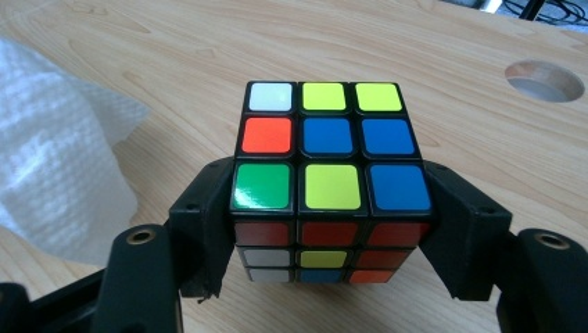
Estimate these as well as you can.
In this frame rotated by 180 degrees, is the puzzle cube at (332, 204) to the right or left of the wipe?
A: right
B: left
B
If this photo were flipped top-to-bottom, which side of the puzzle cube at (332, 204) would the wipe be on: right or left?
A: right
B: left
B
